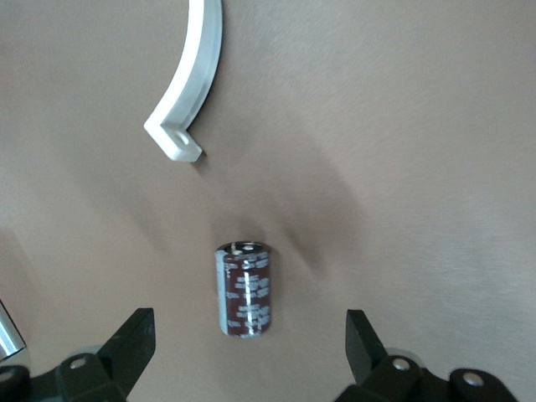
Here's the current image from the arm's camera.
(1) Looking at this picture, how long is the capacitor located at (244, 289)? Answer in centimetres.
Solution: Best guess, 5.2 cm.
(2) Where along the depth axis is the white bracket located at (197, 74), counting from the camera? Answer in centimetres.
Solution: That's 16.3 cm.
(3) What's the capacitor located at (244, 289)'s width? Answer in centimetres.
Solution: It measures about 2.8 cm.
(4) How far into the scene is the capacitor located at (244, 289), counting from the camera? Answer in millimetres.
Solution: 170 mm from the camera.
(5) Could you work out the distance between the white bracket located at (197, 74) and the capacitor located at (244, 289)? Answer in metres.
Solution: About 0.112 m apart.
